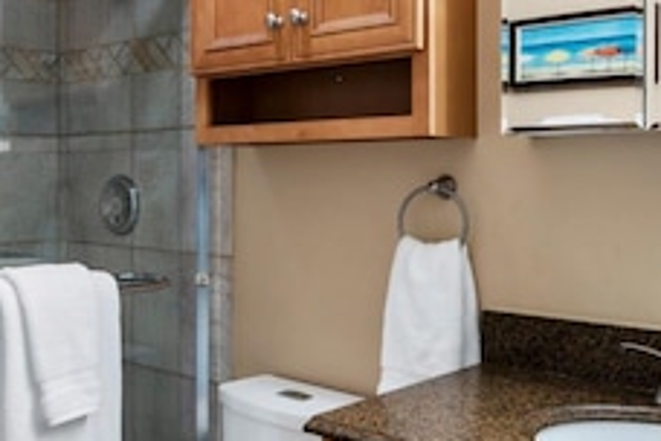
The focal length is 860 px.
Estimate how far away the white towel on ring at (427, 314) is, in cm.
179.0
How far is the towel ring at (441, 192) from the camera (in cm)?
186.2
